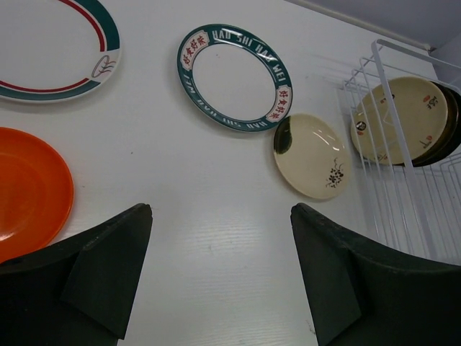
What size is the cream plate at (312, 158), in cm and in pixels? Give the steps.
True size ≈ 15.2 cm
Edge pixels: (279, 124), (344, 189)
Size in pixels = sqrt((344 - 279)^2 + (189 - 124)^2) = 92 px
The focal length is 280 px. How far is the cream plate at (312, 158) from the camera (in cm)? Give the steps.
Distance = focal length * true size / size in pixels = 280 * 15.2 / 92 = 46.3 cm
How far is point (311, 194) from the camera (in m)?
0.443
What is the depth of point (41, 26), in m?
0.358
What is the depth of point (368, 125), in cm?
48.9
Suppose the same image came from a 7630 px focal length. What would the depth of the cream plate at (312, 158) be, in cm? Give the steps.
Distance = focal length * true size / size in pixels = 7630 * 15.2 / 92 = 1260.6 cm
